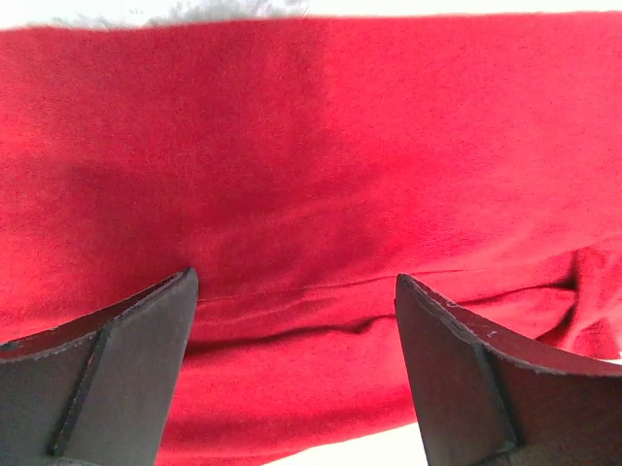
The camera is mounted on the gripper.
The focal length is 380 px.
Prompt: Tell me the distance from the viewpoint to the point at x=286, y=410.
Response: I'd estimate 21.4 centimeters.

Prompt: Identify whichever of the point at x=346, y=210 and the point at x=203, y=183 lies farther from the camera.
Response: The point at x=346, y=210 is more distant.

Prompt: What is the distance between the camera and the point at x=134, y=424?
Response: I'd estimate 9.8 centimeters.

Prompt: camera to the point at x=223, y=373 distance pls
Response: The camera is 18.3 centimeters from the point at x=223, y=373.

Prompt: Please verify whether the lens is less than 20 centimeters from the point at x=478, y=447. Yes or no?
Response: yes

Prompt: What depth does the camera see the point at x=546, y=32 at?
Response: Somewhere near 14.9 centimeters.

